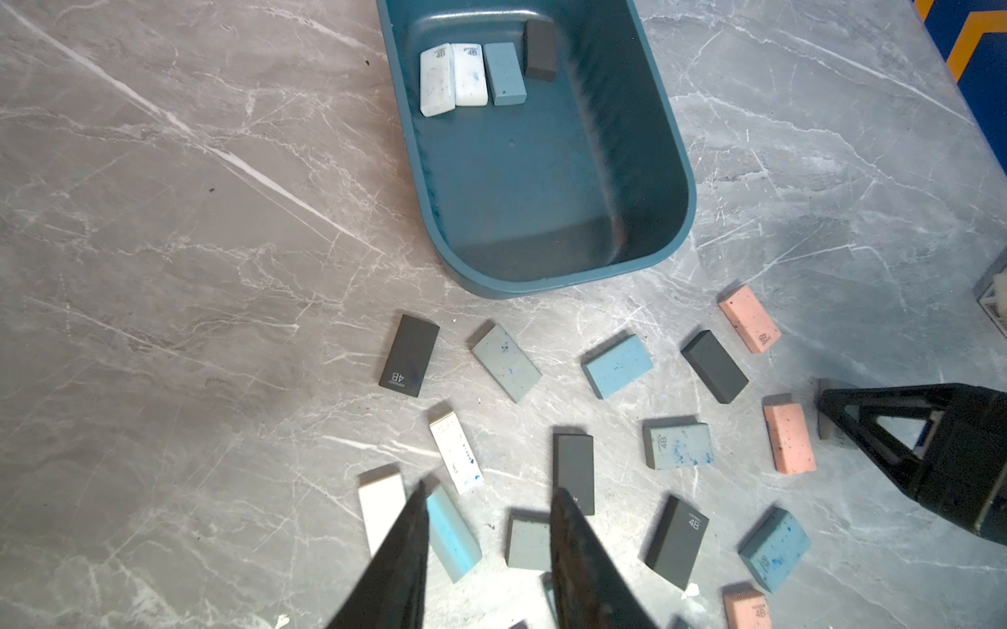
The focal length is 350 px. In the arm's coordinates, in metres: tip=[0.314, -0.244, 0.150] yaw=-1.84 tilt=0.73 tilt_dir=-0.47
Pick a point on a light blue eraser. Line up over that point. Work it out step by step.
Light blue eraser: at (505, 77)
Going straight down, the gripper lands at: (456, 450)
Gap right in the picture ~ 0.030 m
Gap up in the picture ~ 0.251 m
Picture right, in the arm's axes = (cos(yaw), sin(yaw)) = (cos(-1.84), sin(-1.84)) = (-0.266, -0.964)
Picture up, in the arm's axes = (-sin(yaw), cos(yaw)) = (0.964, -0.266)
Move = gap right * picture right + gap up * picture up = 0.030 * (-0.266, -0.964) + 0.251 * (0.964, -0.266) = (0.234, -0.096) m
Target = tip + move = (0.314, -0.244) + (0.234, -0.096) = (0.548, -0.340) m
Length of the move = sqrt(0.234**2 + (-0.096)**2) = 0.253 m
Already lined up (within 0.02 m)? 0.253 >= 0.02, so no
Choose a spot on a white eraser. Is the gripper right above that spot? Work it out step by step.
White eraser: at (438, 57)
Going straight down, the gripper lands at: (456, 450)
Gap right in the picture ~ -0.020 m
Gap up in the picture ~ 0.255 m
Picture right, in the arm's axes = (cos(yaw), sin(yaw)) = (cos(-1.84), sin(-1.84)) = (-0.266, -0.964)
Picture up, in the arm's axes = (-sin(yaw), cos(yaw)) = (0.964, -0.266)
Move = gap right * picture right + gap up * picture up = -0.020 * (-0.266, -0.964) + 0.255 * (0.964, -0.266) = (0.251, -0.049) m
Target = tip + move = (0.314, -0.244) + (0.251, -0.049) = (0.565, -0.293) m
Length of the move = sqrt(0.251**2 + (-0.049)**2) = 0.256 m
Lined up (within 0.02 m)? 0.256 >= 0.02, so no
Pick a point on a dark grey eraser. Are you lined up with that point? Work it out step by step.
Dark grey eraser: at (704, 352)
Going straight down, the gripper lands at: (456, 450)
Gap right in the picture ~ 0.178 m
Gap up in the picture ~ 0.059 m
Picture right, in the arm's axes = (cos(yaw), sin(yaw)) = (cos(-1.84), sin(-1.84)) = (-0.266, -0.964)
Picture up, in the arm's axes = (-sin(yaw), cos(yaw)) = (0.964, -0.266)
Move = gap right * picture right + gap up * picture up = 0.178 * (-0.266, -0.964) + 0.059 * (0.964, -0.266) = (0.010, -0.187) m
Target = tip + move = (0.314, -0.244) + (0.010, -0.187) = (0.324, -0.431) m
Length of the move = sqrt(0.010**2 + (-0.187)**2) = 0.187 m
Lined up (within 0.02 m)? 0.187 >= 0.02, so no
